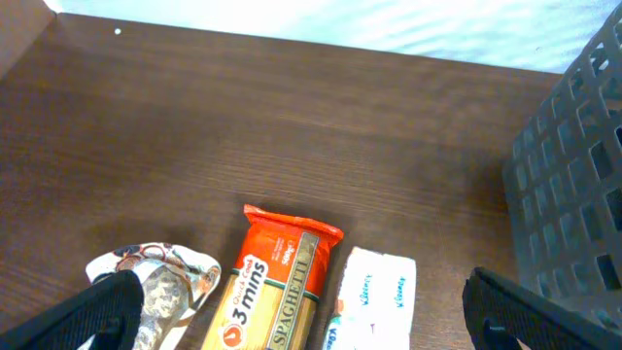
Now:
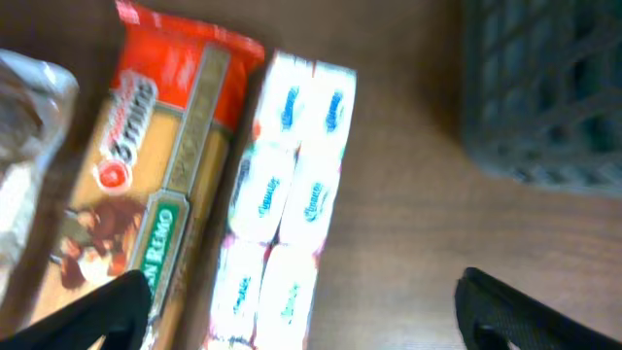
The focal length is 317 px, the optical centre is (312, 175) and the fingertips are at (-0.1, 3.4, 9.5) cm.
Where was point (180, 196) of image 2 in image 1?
out of view
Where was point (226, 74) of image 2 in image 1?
[316, 253]
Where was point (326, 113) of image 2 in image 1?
[394, 295]
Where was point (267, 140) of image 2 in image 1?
[349, 316]
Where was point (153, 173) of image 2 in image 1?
[261, 334]
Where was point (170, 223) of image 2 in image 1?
out of view
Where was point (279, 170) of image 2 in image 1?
[359, 340]
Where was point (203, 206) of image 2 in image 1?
out of view
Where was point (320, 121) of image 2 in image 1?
[390, 300]
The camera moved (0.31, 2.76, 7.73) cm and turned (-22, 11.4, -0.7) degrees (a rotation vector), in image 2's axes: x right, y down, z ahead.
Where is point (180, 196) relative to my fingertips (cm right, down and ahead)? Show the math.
Same point in image 1: out of view, so can't triangulate
Estimated depth ≈ 20.2 cm
Right of the camera = (x - centre x) · depth / focal length = (180 - 312) · 20.2 / 317 = -8.4 cm
Down from the camera = (y - centre y) · depth / focal length = (196 - 175) · 20.2 / 317 = 1.3 cm
Offset = (right, down, depth) - fingertips = (-8.4, 1.3, 20.2) - (-0.1, 3.4, 9.5) = (-8.3, -2.1, 10.7) cm
Between the fingers? no
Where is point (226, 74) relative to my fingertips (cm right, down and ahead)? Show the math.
Same point in image 1: (316, 253)
Lens distortion: small
Corrected for the turn = (316, 253) rotated by (22, -11.4, 0.7) degrees = (252, 129)
Parallax in y = 129 - 74 = 55 px
Pixels from centre = 129 - 175 = -46 px
Depth = (focal length · move down - pixels from centre · move ahead) / parallax = (317 · 2.76 - (-46) · 7.73) / 55 = (874.92 - (-355.58)) / 55 = 1230.5 / 55 = 22.4 cm
Right of the camera = (x - centre x) · depth / focal length = (226 - 312) · 22.4 / 317 = -6.1 cm
Down from the camera = (y - centre y) · depth / focal length = (74 - 175) · 22.4 / 317 = -7.1 cm
Offset = (right, down, depth) - fingertips = (-6.1, -7.1, 22.4) - (-0.1, 3.4, 9.5) = (-6.0, -10.5, 12.9) cm
Between the fingers? no
